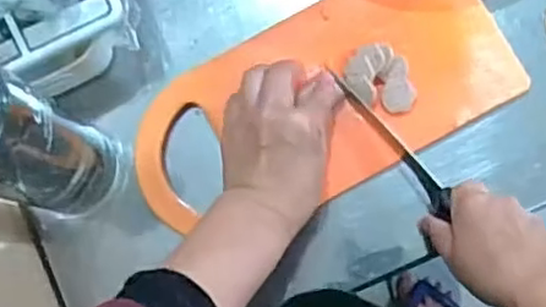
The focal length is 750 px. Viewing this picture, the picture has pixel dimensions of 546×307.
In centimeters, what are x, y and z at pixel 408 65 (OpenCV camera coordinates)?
(10.5, -6.8, 58.6)

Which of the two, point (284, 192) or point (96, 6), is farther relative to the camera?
point (96, 6)

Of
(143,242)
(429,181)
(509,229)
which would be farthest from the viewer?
(143,242)

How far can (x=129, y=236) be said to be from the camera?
24.35 inches

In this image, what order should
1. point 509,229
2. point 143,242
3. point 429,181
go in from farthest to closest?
point 143,242 > point 429,181 > point 509,229

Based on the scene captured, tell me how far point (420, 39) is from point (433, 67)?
0.03 metres

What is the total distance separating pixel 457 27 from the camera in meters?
0.58

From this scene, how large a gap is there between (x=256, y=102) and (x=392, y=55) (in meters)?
0.12

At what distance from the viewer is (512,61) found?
1.894ft

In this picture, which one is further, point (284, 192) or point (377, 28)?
point (377, 28)

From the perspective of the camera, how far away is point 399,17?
591 millimetres

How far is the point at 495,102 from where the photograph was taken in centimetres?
57.2

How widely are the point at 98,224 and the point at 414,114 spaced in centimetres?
26.5

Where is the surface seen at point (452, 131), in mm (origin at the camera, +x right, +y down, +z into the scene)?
(137, -17, 572)

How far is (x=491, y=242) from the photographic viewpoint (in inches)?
19.18

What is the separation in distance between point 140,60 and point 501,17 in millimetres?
303

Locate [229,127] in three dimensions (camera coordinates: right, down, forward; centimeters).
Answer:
(-3.0, -1.8, 53.1)

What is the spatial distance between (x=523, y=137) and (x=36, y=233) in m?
0.40

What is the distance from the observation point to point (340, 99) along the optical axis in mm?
582

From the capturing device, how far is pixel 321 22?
597mm

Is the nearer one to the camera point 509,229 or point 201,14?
point 509,229

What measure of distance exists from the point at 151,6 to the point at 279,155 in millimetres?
241

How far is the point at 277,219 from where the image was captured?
489 mm
